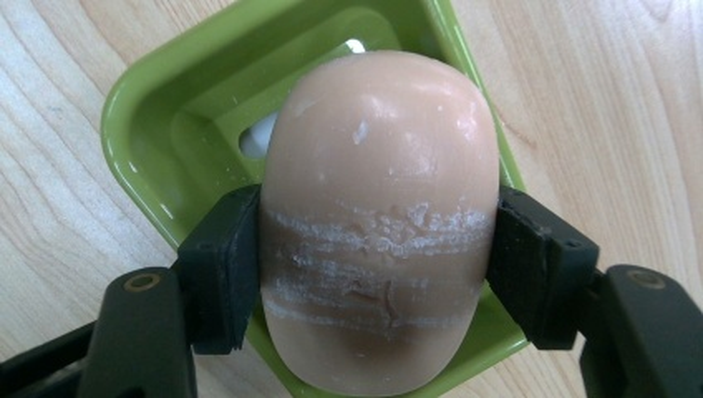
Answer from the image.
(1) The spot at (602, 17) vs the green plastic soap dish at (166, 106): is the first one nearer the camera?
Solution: no
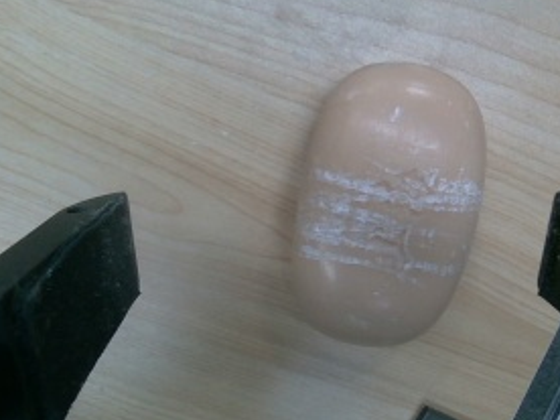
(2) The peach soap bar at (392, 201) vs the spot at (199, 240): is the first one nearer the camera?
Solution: yes
